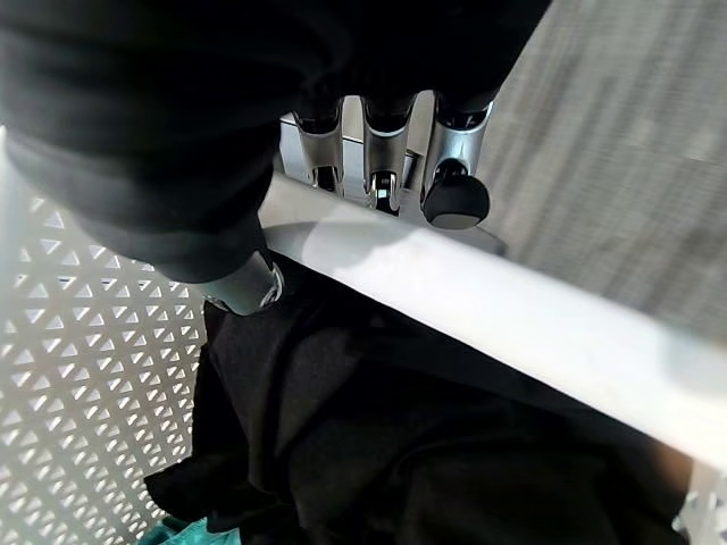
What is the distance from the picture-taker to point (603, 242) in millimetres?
676

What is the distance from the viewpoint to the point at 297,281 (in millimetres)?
117

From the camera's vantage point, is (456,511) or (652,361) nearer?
(652,361)

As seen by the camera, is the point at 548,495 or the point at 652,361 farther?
the point at 548,495

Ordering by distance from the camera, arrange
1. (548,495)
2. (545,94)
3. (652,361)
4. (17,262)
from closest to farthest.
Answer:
(652,361) < (548,495) < (17,262) < (545,94)

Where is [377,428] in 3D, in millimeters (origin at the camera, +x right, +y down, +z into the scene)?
(10, 45, 115)

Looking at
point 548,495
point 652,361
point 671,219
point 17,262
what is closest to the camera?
point 652,361

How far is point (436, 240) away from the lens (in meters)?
0.094

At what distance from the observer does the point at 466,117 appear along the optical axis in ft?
0.339

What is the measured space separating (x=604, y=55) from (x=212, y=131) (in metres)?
0.917

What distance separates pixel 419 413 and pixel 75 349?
0.165 m

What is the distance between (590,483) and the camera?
0.341 ft

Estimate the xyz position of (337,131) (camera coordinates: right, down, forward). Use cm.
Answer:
(-0.3, -5.5, 12.5)

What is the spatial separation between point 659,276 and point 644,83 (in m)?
0.341

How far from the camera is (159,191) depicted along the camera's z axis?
5.2cm

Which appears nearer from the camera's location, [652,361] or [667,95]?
[652,361]

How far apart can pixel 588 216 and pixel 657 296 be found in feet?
0.624

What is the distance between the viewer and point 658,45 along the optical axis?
60.3 cm

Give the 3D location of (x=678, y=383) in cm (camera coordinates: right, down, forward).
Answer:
(7.0, 2.0, 7.6)

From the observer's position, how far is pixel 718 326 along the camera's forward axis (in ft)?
1.748

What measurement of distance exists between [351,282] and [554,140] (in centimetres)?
85.5

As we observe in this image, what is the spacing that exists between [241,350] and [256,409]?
0.021m

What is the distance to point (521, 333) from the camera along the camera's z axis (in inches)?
3.39
